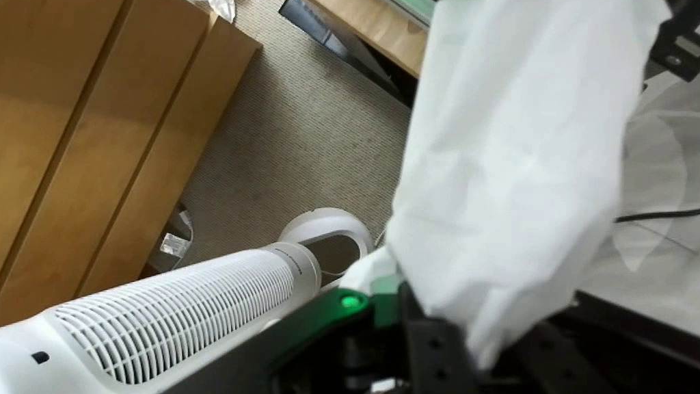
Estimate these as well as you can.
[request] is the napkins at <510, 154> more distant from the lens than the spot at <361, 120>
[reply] No.
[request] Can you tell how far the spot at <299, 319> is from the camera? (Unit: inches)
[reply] Maybe 4.4 inches.
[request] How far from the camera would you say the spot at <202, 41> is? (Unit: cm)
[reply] Maybe 103.7 centimetres.
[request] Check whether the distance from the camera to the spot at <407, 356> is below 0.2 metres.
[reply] Yes.
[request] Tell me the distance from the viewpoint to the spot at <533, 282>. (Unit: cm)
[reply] The depth is 10.4 centimetres.
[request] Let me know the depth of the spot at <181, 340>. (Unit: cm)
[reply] Its depth is about 49.7 centimetres.
